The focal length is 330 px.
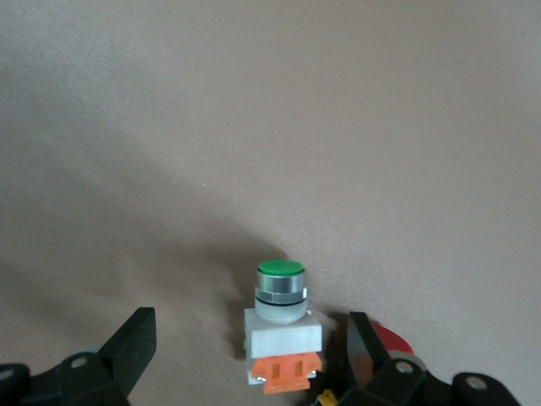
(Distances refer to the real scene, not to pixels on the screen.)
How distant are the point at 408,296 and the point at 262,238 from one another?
10.1cm

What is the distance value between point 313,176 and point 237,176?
0.141ft

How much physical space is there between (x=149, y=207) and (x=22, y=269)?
66 millimetres

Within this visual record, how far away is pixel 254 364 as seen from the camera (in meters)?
0.155

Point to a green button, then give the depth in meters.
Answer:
(283, 326), 0.157 meters

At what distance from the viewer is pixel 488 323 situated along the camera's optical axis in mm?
219

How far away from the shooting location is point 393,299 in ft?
0.664

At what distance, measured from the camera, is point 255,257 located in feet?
0.597

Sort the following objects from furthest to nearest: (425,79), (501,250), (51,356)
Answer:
1. (501,250)
2. (425,79)
3. (51,356)

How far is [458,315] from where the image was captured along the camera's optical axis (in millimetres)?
214

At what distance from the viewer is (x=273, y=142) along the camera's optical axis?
0.586 ft

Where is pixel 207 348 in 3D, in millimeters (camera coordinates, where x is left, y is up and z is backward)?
(36, -79, -180)

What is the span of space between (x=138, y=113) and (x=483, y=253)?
0.226 metres

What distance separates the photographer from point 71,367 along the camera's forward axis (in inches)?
3.99

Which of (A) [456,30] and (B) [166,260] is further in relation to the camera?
(A) [456,30]

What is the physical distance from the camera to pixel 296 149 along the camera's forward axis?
0.596ft

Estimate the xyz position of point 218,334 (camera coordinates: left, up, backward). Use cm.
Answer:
(3.0, -7.1, -18.1)

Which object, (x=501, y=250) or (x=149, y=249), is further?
(x=501, y=250)
